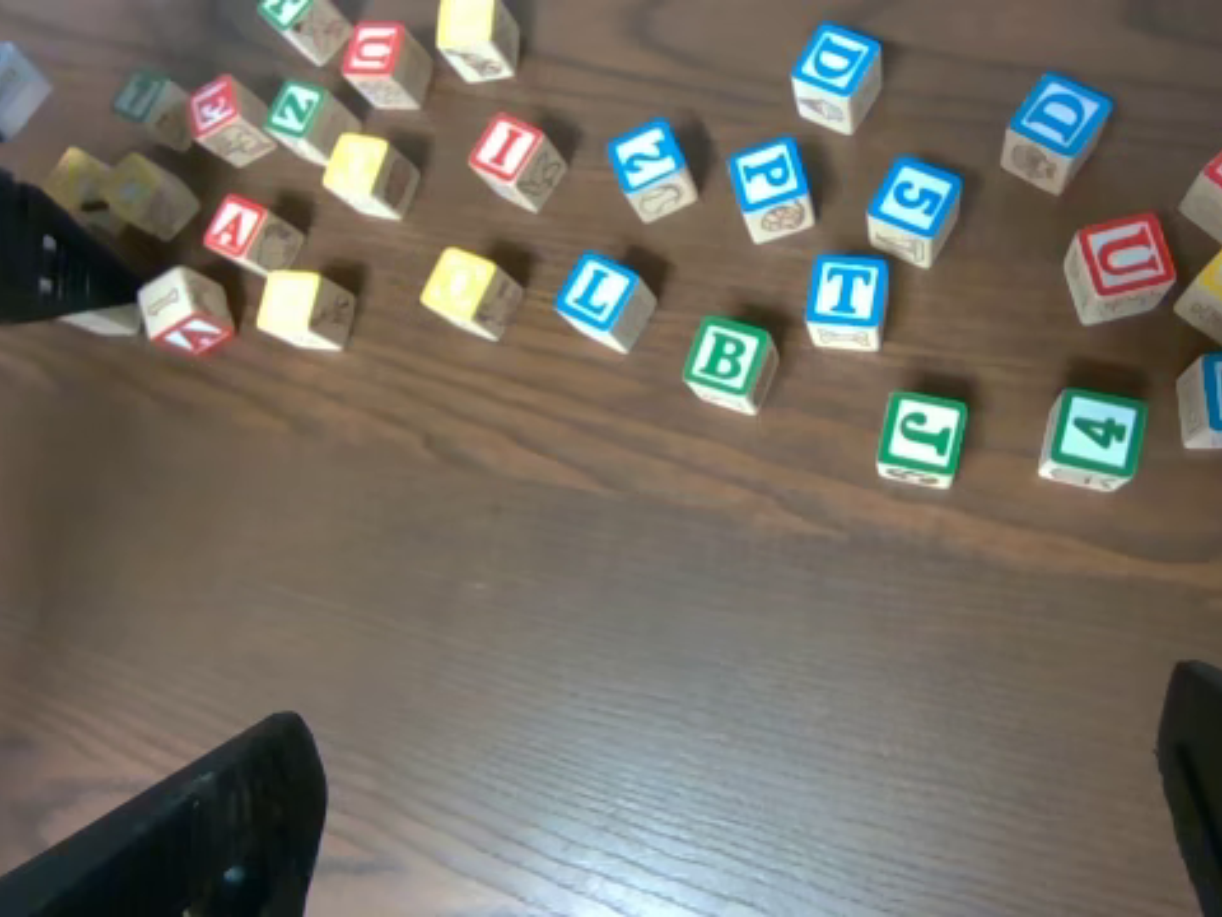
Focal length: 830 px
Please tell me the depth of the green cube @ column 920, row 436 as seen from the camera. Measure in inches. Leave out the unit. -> 12.6
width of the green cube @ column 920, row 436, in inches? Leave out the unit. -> 1.2
